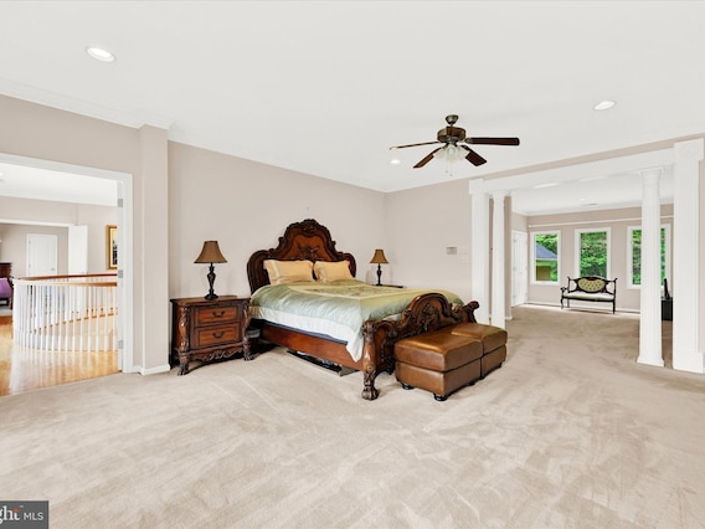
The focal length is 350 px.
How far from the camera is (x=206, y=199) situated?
4.44m

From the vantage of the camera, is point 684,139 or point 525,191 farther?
point 525,191

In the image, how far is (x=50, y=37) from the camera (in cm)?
239

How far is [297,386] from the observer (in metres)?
3.29

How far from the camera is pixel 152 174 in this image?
370cm

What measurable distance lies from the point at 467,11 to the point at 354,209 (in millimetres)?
4400

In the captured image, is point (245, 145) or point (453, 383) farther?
point (245, 145)

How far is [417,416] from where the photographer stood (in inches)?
104

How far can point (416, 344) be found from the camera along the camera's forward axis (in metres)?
3.08

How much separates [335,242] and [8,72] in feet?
13.7

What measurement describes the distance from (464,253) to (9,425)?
17.9 ft

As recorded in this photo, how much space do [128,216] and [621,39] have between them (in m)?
4.37

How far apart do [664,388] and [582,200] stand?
19.7 feet

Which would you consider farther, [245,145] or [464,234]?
[464,234]

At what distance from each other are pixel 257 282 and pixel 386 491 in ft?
11.8

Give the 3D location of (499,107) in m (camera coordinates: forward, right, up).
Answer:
(3.29, 1.39, 1.48)

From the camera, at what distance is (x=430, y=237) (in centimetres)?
617

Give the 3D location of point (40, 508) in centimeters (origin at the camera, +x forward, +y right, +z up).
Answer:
(170, -148, -115)

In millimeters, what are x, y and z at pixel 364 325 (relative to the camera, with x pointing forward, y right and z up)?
(3127, 107, -547)

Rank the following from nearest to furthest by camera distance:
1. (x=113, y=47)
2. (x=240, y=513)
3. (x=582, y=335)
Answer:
1. (x=240, y=513)
2. (x=113, y=47)
3. (x=582, y=335)

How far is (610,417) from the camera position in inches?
101

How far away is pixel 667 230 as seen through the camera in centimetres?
749

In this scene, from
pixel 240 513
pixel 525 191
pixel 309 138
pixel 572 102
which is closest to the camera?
pixel 240 513
